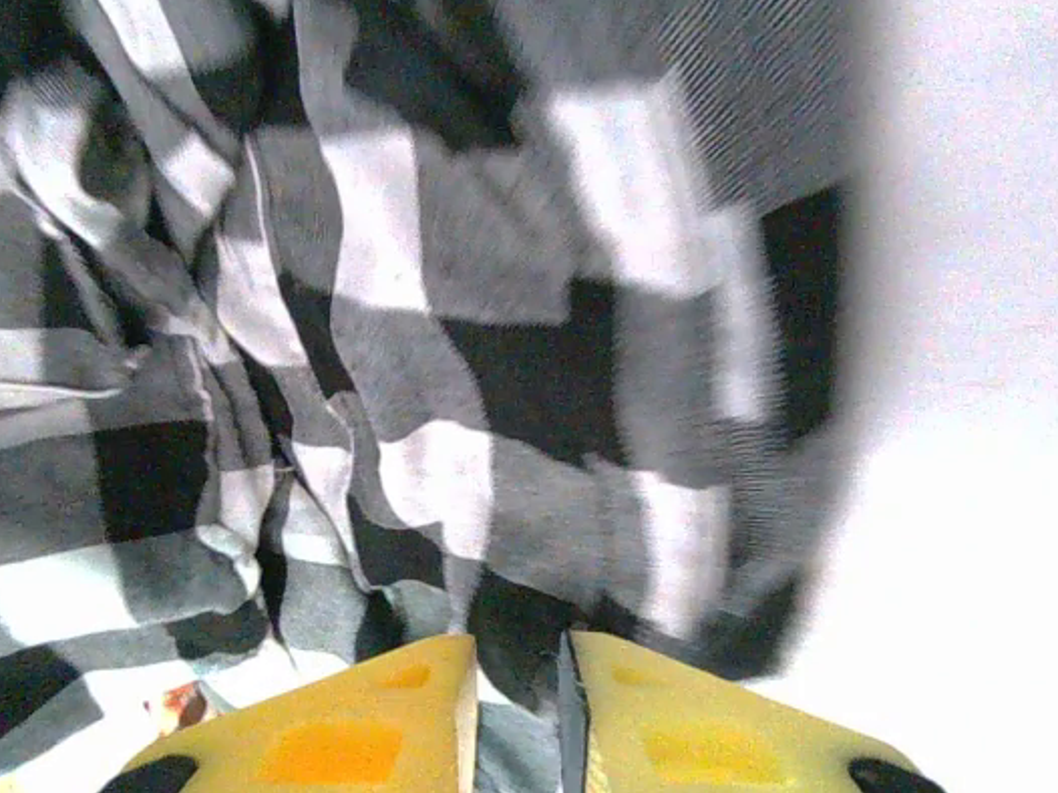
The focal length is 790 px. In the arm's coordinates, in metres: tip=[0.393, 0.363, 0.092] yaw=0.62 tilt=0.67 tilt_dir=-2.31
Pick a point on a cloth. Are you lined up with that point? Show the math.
Cloth: pixel (334, 254)
Where the gripper would land if lowered straight down: (773, 395)
Gap right in the picture ≈ -0.109 m
Gap up in the picture ≈ -0.001 m
Picture right, in the arm's axes = (cos(yaw), sin(yaw)) = (cos(0.62), sin(0.62)) = (0.814, 0.581)
Picture up, in the arm's axes = (-sin(yaw), cos(yaw)) = (-0.581, 0.814)
Move = gap right * picture right + gap up * picture up = -0.109 * (0.814, 0.581) + (-0.001) * (-0.581, 0.814) = (-0.088, -0.064) m
New position = tip + move = (0.393, 0.363) + (-0.088, -0.064) = (0.305, 0.299) m
Length of the move = sqrt((-0.088)^2 + (-0.064)^2) = 0.109 m
Lined up (within 0.02 m)? 0.109 >= 0.02, so no
